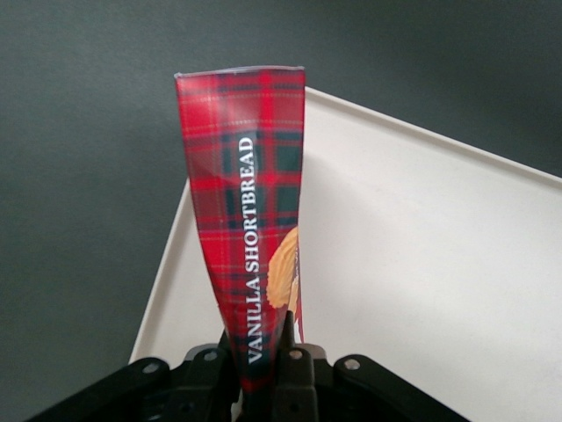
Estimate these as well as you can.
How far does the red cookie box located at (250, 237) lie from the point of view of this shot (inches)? 3.6
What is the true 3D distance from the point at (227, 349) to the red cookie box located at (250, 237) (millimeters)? 55
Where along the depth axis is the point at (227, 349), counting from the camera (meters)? 0.123
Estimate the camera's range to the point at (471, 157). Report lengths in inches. 9.9
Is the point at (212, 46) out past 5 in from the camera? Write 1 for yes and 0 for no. 1
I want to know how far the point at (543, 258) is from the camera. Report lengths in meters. 0.256
